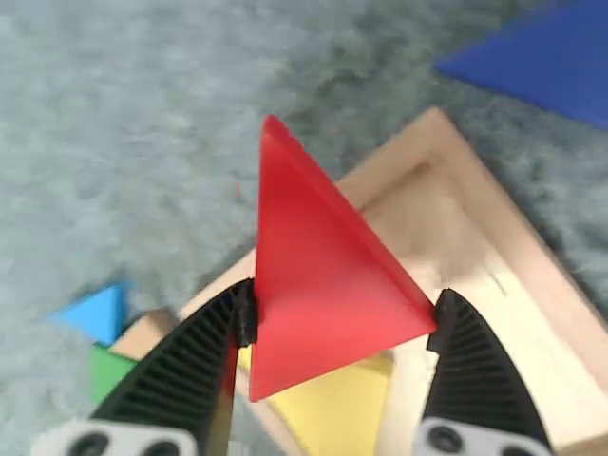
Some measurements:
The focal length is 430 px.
<question>The red triangle at 323,275 is how far from the camera? [meters] Leave out the unit.</question>
<answer>0.104</answer>
<question>The spot at 448,20 is how far from the camera? [meters] Leave out the unit.</question>
<answer>0.118</answer>
<question>The spot at 569,157 is how far from the camera? [meters] Leave out the unit.</question>
<answer>0.114</answer>
<question>The spot at 444,75 is how far from the camera? [meters] Leave out the unit.</question>
<answer>0.121</answer>
<question>The spot at 255,332 is how far from the camera? [meters] Leave out the unit.</question>
<answer>0.111</answer>
<question>The spot at 591,26 is how far from the camera? [meters] Leave out the unit.</question>
<answer>0.098</answer>
<question>Find the depth of the spot at 489,364. [meters] Leave out the unit.</question>
<answer>0.092</answer>
